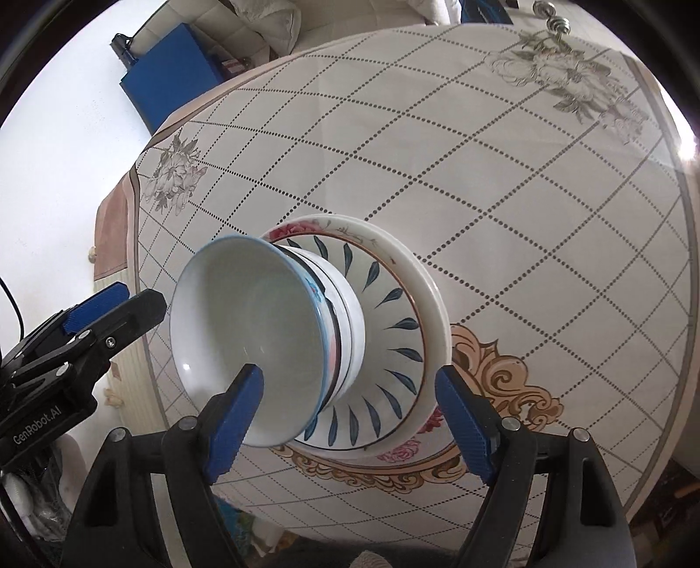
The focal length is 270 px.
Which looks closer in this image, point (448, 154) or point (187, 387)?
point (187, 387)

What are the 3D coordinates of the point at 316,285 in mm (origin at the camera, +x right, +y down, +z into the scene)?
(-15, -5, 125)

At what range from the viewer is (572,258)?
0.524ft

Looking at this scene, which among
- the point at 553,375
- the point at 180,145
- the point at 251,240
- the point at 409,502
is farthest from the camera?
the point at 180,145

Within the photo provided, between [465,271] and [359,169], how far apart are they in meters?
0.13

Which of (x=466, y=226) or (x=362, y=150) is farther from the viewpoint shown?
(x=362, y=150)

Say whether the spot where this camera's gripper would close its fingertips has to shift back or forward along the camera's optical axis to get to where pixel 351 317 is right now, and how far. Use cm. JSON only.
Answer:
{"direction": "forward", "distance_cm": 2.2}

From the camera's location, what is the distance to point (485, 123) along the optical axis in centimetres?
17.2

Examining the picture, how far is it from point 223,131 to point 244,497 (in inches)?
22.12

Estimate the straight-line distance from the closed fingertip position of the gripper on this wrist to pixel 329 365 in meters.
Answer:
0.02

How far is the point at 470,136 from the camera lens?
180mm

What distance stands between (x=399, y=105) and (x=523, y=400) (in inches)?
11.20

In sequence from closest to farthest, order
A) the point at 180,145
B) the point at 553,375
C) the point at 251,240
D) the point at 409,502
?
the point at 251,240
the point at 553,375
the point at 409,502
the point at 180,145

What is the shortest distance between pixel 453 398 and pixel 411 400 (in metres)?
0.10

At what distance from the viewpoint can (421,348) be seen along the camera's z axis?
17.2 centimetres

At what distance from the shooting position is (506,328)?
18.7 cm

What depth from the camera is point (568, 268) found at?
16.2cm

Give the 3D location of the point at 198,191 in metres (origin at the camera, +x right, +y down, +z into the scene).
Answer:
(-0.199, -0.141, 0.299)

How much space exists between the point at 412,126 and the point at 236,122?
0.22m

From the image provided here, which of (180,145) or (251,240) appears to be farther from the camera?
(180,145)

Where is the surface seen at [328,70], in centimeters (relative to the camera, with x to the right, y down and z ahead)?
(-2.2, -24.7, 21.6)

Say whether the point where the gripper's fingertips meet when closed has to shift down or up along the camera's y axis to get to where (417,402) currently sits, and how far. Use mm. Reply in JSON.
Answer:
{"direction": "down", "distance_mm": 38}

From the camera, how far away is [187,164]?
30.8cm

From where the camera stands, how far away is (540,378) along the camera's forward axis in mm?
178

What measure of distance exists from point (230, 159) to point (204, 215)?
0.255 feet

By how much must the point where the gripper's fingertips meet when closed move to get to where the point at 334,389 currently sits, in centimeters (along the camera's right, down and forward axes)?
(-0.8, 1.2, 0.5)

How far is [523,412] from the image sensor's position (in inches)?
7.26
